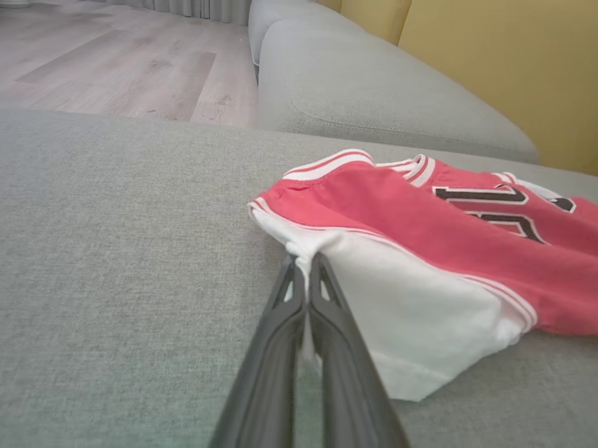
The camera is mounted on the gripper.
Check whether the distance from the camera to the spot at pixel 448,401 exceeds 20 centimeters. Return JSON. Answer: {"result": false}
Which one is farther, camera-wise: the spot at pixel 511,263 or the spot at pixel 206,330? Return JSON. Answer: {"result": "spot at pixel 511,263"}
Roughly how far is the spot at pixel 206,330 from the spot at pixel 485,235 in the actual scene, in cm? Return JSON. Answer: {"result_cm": 15.7}
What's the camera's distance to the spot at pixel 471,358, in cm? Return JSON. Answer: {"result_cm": 12.5}
